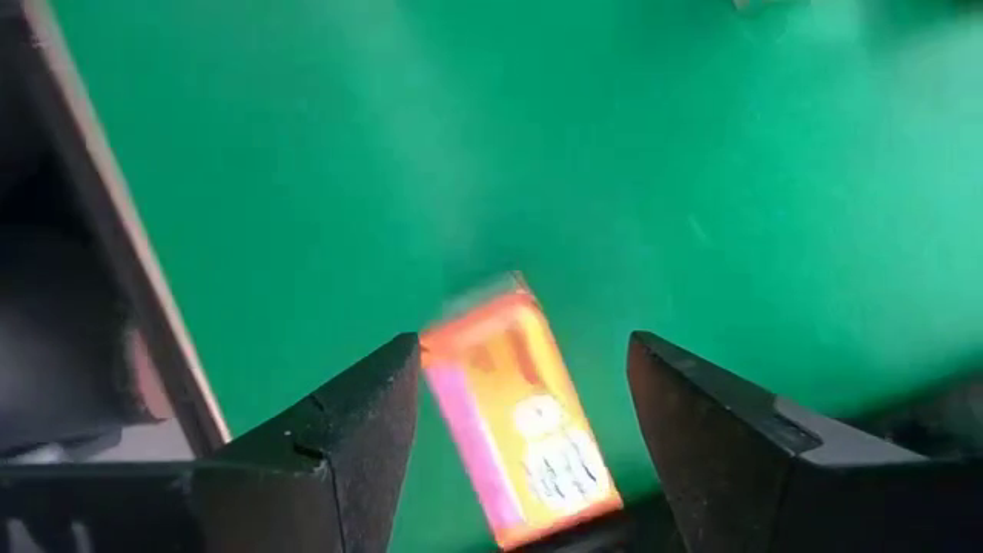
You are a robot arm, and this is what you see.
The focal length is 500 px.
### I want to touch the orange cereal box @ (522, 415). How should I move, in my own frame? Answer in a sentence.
Expressed in the hand's own frame, the displacement to the orange cereal box @ (522, 415) is 0cm left, 4cm down and 3cm forward.

